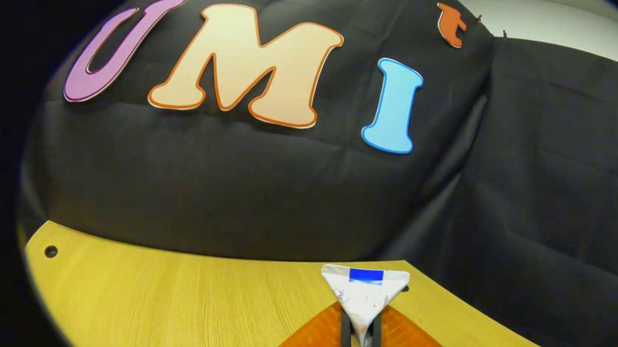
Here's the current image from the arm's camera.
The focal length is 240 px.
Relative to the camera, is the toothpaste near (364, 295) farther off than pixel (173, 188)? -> No
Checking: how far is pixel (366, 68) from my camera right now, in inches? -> 19.4 in
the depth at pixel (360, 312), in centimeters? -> 9.6 cm
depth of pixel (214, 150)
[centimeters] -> 42.0 cm
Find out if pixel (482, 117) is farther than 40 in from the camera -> No
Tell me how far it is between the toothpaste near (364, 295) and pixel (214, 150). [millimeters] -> 397 mm
